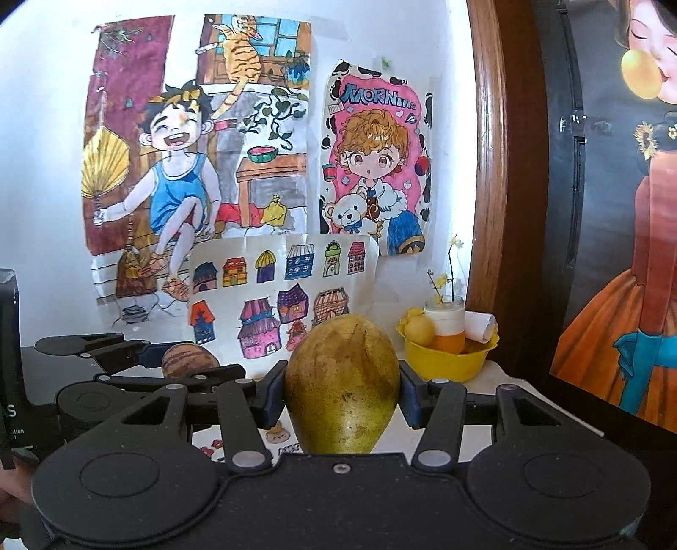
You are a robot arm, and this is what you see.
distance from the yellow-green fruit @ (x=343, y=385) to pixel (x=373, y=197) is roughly 0.524 meters
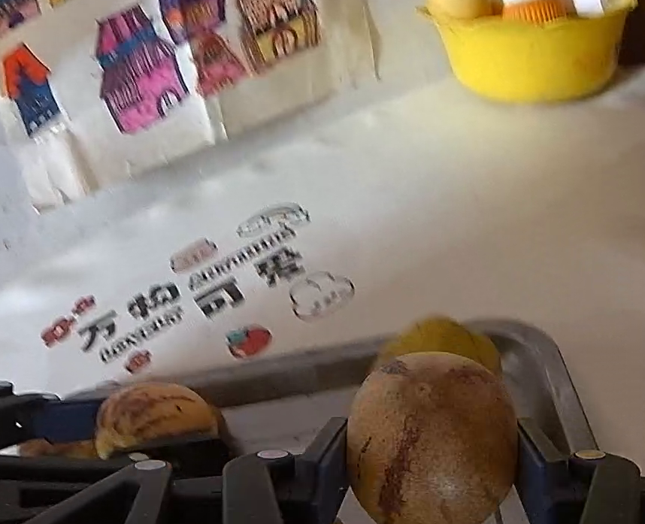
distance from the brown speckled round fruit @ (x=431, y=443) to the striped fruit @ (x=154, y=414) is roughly 0.136 meters
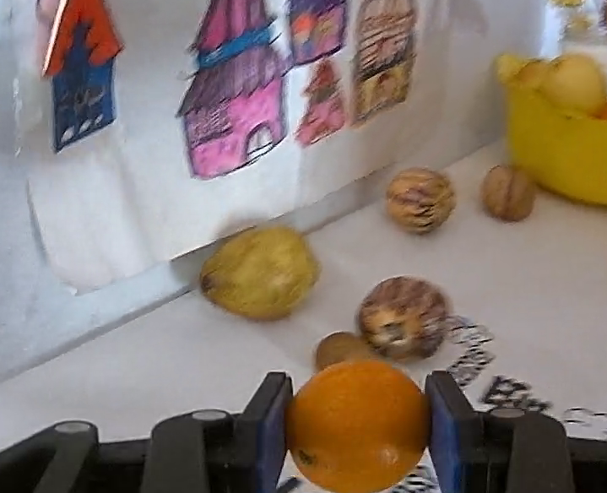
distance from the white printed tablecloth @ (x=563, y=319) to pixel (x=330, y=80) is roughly 0.225 meters
